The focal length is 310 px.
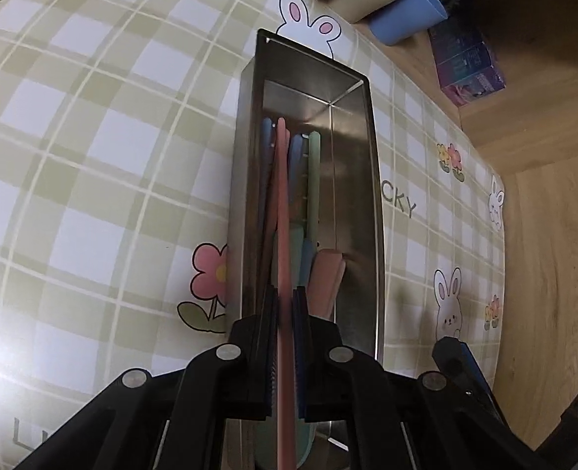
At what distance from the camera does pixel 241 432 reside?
125 millimetres

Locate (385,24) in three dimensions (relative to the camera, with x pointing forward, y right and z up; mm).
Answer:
(333, 137, 288)

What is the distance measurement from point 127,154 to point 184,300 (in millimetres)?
86

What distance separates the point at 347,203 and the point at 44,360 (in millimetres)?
215

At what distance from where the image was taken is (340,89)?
21.8cm

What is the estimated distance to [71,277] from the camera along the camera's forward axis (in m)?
0.12

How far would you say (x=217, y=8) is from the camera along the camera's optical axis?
7.43 inches

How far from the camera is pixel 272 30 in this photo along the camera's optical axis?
21.7 cm

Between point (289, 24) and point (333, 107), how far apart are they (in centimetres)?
8.9

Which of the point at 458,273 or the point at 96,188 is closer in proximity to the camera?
the point at 96,188

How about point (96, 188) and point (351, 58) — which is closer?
point (96, 188)

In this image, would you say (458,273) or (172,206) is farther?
(458,273)

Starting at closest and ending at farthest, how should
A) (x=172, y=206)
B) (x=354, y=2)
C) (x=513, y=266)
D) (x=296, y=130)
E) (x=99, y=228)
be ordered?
(x=99, y=228), (x=172, y=206), (x=296, y=130), (x=354, y=2), (x=513, y=266)

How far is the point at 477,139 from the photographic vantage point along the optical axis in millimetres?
433

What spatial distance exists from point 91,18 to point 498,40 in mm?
649

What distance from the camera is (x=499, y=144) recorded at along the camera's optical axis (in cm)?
40.3

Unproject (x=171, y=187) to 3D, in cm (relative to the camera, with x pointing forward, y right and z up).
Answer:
(16.0, -6.6, 2.6)

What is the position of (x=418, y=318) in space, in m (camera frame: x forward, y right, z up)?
(0.269, 0.125, -0.082)

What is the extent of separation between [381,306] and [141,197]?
15.5 centimetres

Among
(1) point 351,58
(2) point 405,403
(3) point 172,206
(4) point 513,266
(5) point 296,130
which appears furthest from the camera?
(4) point 513,266

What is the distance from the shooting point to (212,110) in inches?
7.07

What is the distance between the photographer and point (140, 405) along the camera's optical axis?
60 mm

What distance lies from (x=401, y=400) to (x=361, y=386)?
0.043 ft
